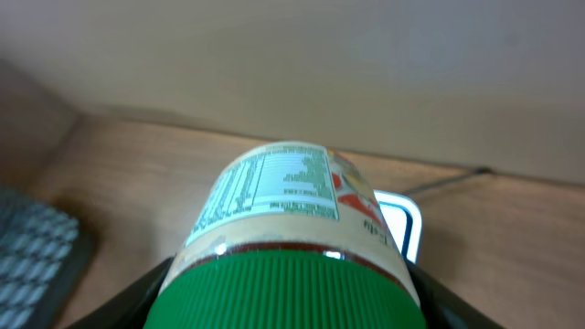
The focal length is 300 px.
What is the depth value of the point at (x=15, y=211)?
Roughly 427 millimetres
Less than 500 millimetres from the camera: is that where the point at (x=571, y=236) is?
Yes
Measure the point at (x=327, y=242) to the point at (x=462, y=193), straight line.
Roughly 375 millimetres
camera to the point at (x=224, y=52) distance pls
Roughly 361 millimetres
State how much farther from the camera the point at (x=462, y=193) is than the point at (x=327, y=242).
Roughly 309 millimetres
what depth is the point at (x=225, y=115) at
Roughly 506 millimetres
